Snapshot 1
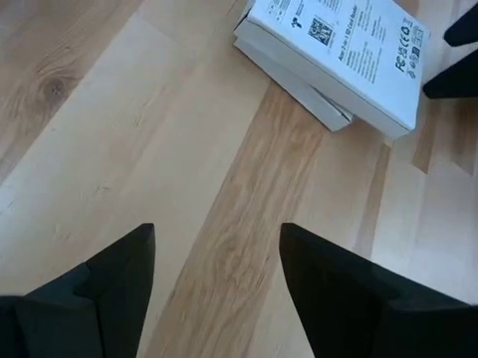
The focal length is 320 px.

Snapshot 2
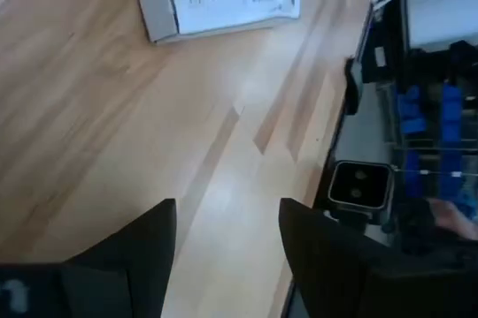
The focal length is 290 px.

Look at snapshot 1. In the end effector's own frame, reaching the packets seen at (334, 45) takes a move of 67 mm right, 66 mm up and 94 mm forward.
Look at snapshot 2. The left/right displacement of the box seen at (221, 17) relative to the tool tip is 4 mm left.
